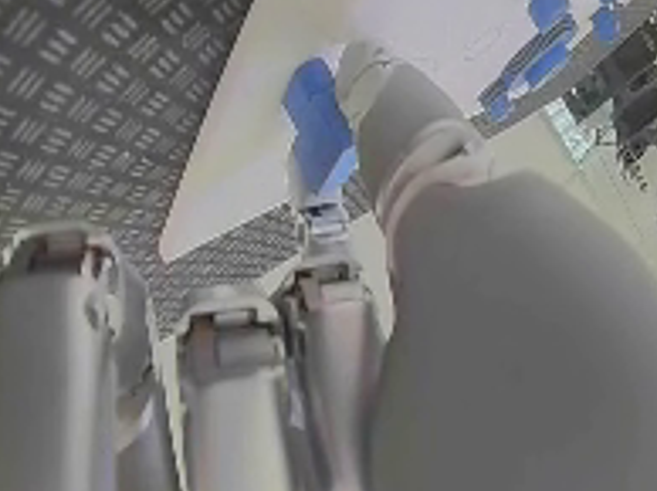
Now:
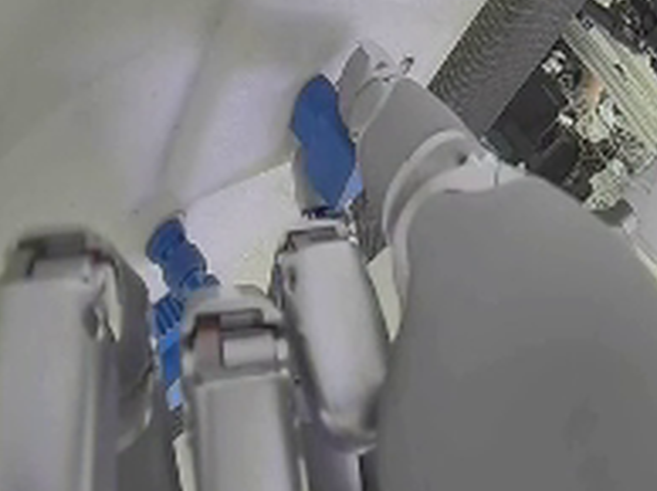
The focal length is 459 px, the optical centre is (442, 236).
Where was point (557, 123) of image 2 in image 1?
[652, 66]
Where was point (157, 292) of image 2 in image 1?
[568, 8]
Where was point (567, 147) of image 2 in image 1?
out of view
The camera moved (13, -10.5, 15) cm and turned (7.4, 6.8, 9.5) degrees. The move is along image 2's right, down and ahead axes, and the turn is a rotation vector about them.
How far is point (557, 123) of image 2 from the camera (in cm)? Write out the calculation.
Same point in image 1: (652, 66)
Lens distortion: too large to triangulate
Estimated depth ≈ 188.0 cm
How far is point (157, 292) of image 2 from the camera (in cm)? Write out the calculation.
Same point in image 1: (568, 8)
Lens distortion: too large to triangulate
Estimated depth ≈ 14.2 cm
